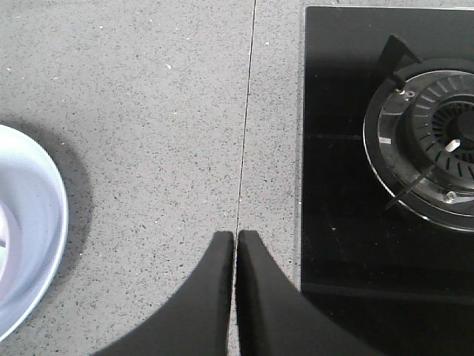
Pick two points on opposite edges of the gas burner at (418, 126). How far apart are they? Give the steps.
Physical span ≈ 14.2 cm
Endpoints: (418, 57), (418, 214)
Span in pixels = 214 - 57 = 157 px
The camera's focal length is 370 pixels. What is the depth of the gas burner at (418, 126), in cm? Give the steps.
Distance = focal length × physical span / span in pixels = 370 × 14.2 / 157 = 33.5 cm
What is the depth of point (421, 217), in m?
0.33
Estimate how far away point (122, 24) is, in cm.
45.1
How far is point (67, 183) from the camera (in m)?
0.37
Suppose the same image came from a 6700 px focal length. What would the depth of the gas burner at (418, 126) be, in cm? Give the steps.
Distance = focal length × physical span / span in pixels = 6700 × 14.2 / 157 = 606.0 cm
